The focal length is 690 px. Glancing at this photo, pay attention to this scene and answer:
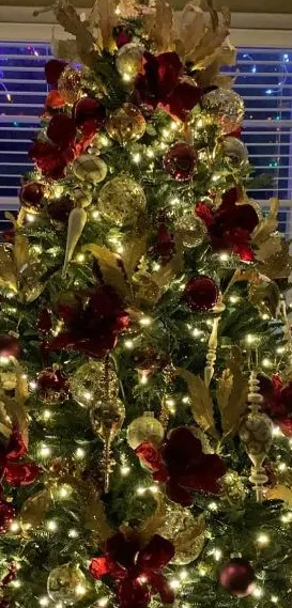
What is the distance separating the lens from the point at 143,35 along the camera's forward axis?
5.93 ft

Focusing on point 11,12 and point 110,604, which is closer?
point 110,604

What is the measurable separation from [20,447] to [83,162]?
2.30ft

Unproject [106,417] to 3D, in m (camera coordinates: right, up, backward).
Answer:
(-0.09, -0.26, -1.59)

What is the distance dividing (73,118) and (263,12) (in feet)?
4.61

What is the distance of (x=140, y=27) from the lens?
5.95 feet

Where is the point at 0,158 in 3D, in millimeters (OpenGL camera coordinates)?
(-597, 596, -2849)

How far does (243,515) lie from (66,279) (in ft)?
2.47

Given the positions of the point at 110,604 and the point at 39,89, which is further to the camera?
the point at 39,89

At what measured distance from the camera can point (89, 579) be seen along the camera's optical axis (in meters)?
1.77

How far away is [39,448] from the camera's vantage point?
177 cm

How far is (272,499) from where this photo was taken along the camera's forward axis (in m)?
1.74

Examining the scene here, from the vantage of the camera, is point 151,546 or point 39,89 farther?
point 39,89

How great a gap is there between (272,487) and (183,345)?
1.39ft

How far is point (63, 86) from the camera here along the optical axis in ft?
6.13

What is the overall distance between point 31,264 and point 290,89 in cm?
159

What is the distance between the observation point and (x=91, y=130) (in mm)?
1729

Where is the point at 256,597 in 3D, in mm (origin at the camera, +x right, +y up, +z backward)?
(278, -742, -1708)

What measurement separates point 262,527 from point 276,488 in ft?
0.33

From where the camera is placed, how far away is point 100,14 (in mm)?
1771

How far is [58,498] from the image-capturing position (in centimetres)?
175
